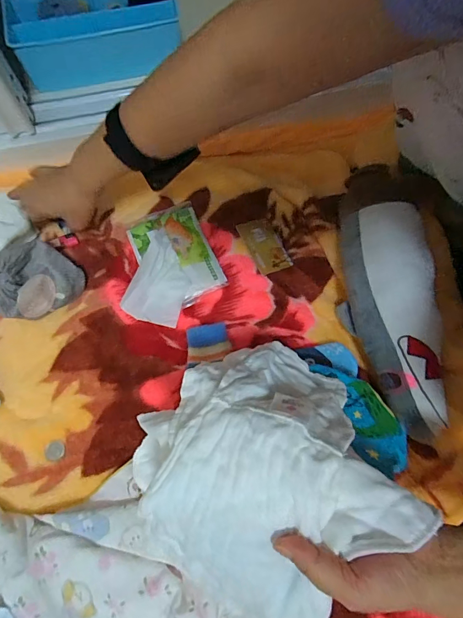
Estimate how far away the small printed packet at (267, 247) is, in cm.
53.5
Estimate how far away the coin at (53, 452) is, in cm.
44.9
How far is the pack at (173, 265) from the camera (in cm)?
50.5
